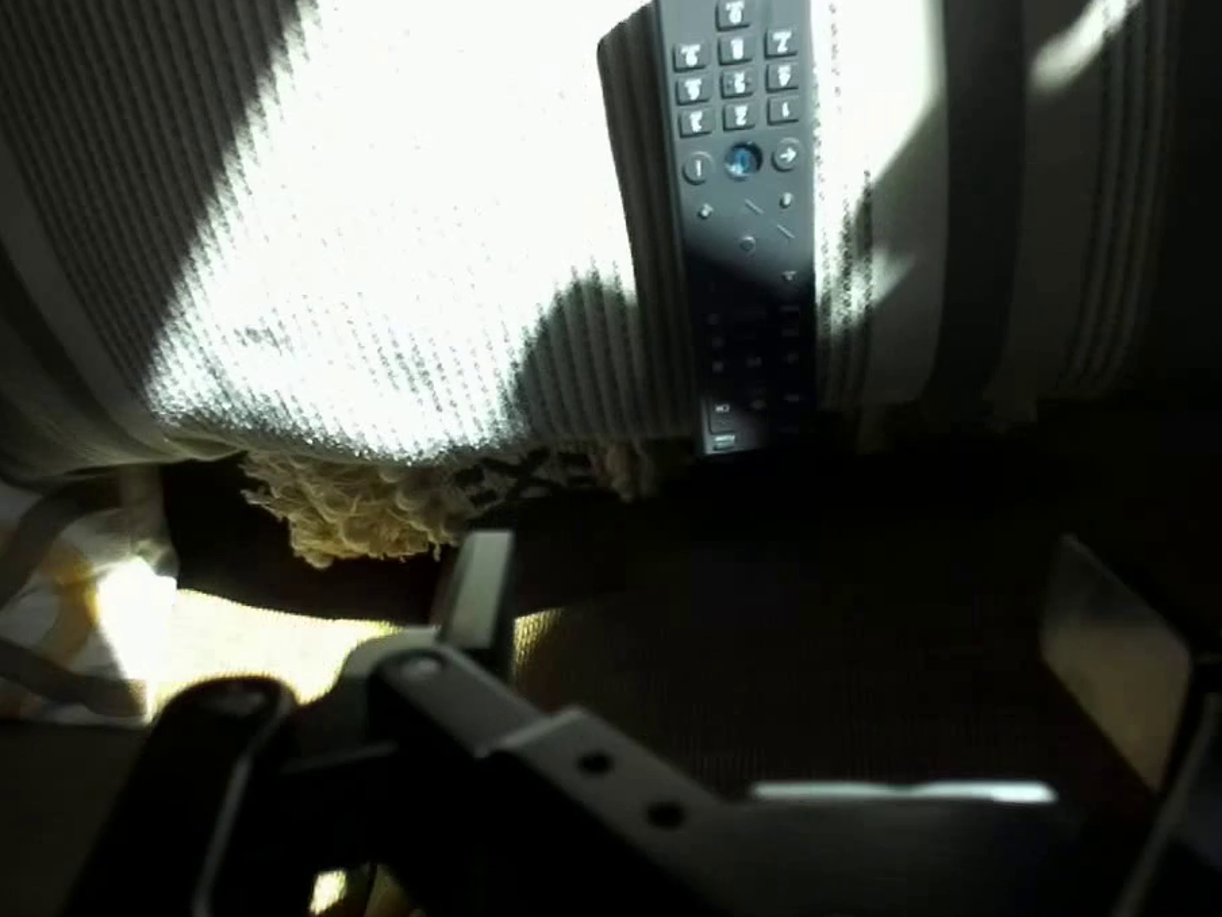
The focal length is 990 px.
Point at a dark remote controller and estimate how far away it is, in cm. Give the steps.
Location: (736, 20)
Edge pixels: (676, 217), (812, 211)
Size in the image = sqrt((812 - 676)^2 + (217 - 211)^2) = 136 px
Actual size: about 4.4 cm
Depth = focal length * actual size / size in the image = 990 * 4.4 / 136 = 32.0 cm
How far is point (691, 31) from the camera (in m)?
0.303
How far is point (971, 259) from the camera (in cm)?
33.0
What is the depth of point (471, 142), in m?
0.324
